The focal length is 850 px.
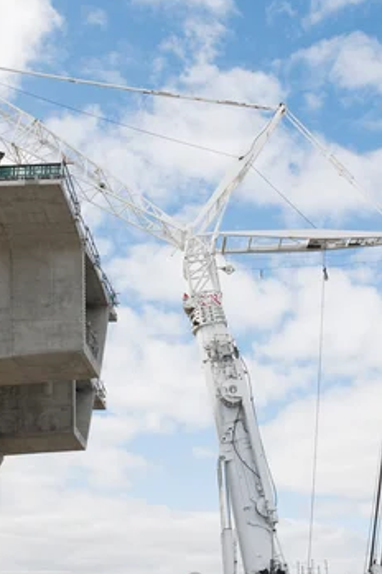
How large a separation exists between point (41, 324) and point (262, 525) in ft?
37.9

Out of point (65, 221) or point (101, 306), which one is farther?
point (101, 306)

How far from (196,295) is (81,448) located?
10.7 metres

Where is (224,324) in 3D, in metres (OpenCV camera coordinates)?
(1.43, 1.60, 36.17)

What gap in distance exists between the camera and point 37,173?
96.3 feet

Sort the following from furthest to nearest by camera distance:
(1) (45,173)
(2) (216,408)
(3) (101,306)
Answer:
(3) (101,306)
(2) (216,408)
(1) (45,173)

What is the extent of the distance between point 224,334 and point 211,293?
2.52 metres

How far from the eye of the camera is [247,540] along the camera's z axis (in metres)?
33.0

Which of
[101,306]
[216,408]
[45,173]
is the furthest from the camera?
[101,306]

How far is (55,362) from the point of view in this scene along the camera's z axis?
3218 centimetres

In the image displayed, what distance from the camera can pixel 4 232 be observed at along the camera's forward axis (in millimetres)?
31632

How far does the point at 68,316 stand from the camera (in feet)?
103

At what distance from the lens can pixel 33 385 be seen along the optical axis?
40764 millimetres

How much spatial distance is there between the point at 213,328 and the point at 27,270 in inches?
340

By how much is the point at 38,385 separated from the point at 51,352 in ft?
33.0

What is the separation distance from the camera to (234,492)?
1331 inches

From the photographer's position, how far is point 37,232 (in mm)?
31581

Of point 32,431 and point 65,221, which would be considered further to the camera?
point 32,431

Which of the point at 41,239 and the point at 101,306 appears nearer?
the point at 41,239

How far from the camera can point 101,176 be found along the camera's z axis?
44.4 meters

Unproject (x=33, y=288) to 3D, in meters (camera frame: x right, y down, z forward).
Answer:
(-5.94, 0.06, 31.78)

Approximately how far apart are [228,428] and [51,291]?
30.1 feet

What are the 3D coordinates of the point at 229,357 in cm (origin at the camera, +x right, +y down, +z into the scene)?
(160, 293, 3540)
